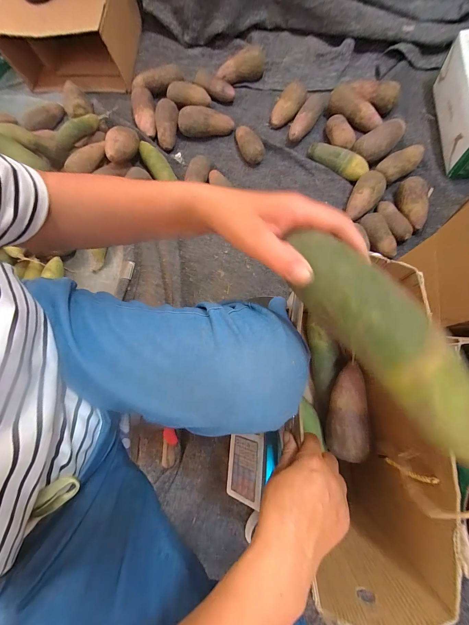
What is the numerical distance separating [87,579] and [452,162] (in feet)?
3.738

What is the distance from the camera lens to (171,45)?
3.110 feet

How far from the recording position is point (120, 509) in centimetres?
32.7

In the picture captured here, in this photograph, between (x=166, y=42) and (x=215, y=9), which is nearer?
(x=215, y=9)

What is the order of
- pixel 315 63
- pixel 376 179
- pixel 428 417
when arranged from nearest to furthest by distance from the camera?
1. pixel 428 417
2. pixel 376 179
3. pixel 315 63

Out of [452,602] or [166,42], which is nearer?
[452,602]

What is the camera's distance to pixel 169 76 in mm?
840

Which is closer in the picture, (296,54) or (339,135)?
(339,135)

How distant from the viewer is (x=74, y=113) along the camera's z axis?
0.803m

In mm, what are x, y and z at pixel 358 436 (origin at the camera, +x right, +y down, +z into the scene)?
(200, 200, 425)

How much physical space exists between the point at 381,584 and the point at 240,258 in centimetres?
64.6

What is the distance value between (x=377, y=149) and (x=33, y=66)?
44.09 inches

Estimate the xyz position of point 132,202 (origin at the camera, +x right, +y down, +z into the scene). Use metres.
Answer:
(-0.101, -0.108, 0.260)

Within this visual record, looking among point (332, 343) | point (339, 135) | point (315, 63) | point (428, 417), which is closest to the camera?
point (428, 417)

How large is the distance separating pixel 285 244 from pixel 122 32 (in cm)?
131.6

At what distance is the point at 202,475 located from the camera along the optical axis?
0.611 metres

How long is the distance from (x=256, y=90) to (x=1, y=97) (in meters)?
0.883

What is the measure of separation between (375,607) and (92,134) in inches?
43.54

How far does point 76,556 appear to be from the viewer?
0.902 feet

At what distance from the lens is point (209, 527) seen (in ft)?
1.918

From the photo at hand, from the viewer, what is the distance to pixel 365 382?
0.438m

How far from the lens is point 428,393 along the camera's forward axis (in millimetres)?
163

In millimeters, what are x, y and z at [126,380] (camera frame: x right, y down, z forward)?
(-96, 60, 235)
